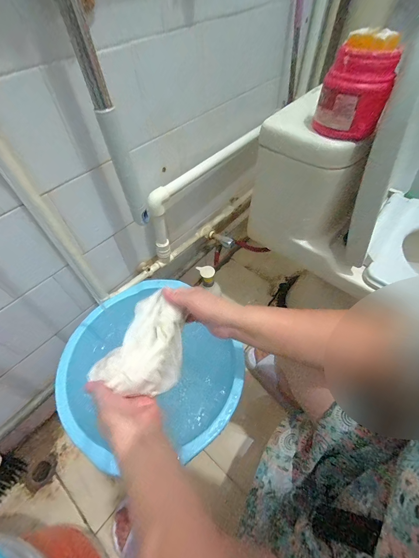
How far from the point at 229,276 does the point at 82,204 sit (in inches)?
29.15

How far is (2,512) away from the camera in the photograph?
25.16 inches

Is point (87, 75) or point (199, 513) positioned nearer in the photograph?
point (199, 513)

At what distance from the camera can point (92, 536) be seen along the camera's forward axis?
23.99 inches

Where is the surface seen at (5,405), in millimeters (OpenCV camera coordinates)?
(-462, 287, 575)

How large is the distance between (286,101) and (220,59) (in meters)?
0.240

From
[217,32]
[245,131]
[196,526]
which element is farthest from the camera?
[245,131]

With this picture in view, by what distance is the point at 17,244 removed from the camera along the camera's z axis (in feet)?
1.428

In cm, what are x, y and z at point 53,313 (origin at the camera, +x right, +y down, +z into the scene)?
(-34.7, 7.7, 56.4)

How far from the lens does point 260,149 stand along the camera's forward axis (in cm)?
51.0

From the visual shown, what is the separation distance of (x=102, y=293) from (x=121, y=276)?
6.7 cm

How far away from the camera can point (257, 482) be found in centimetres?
44.9

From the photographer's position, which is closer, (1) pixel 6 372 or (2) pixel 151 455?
(2) pixel 151 455

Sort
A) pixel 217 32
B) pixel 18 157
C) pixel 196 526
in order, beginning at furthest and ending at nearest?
pixel 217 32, pixel 18 157, pixel 196 526

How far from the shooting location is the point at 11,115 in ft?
1.123

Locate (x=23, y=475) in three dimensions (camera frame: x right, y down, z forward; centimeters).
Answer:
(-50.2, 53.1, 68.4)

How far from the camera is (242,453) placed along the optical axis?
2.378ft

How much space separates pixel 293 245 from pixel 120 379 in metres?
0.463

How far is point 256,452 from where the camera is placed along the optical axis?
28.89 inches

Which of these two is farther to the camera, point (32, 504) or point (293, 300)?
point (293, 300)

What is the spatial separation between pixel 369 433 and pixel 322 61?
3.480ft

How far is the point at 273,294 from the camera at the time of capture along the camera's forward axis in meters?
1.090

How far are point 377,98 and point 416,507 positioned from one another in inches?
20.74
